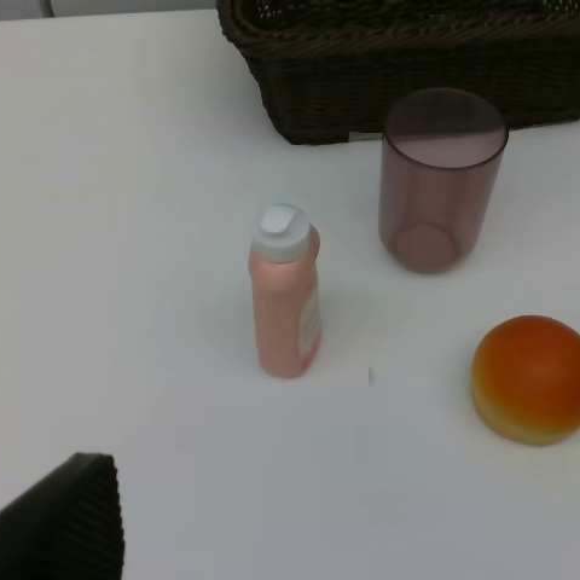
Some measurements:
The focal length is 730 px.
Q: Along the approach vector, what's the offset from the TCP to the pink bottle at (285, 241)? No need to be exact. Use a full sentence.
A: The remaining forward travel before the fingers are even with the pink bottle at (285, 241) is 21 centimetres.
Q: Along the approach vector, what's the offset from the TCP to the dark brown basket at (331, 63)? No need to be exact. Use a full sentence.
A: The remaining forward travel before the fingers are even with the dark brown basket at (331, 63) is 38 centimetres.
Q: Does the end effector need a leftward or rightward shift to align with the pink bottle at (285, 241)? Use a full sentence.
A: With the gripper as reference, the pink bottle at (285, 241) sits to the left.
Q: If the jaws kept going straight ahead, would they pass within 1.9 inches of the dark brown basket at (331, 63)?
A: yes
